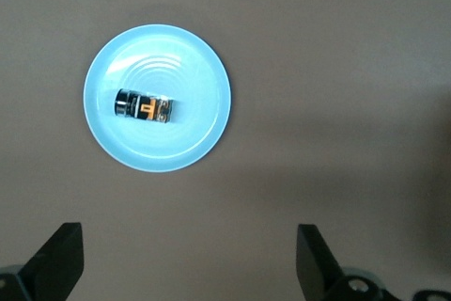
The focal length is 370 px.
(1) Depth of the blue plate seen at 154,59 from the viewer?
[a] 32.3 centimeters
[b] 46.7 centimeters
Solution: [b]
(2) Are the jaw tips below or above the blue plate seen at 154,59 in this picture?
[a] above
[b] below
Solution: [b]
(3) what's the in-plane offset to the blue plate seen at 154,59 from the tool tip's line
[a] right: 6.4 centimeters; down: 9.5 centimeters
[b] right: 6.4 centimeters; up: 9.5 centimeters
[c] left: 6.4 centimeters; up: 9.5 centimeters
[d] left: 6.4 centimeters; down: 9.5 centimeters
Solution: [c]
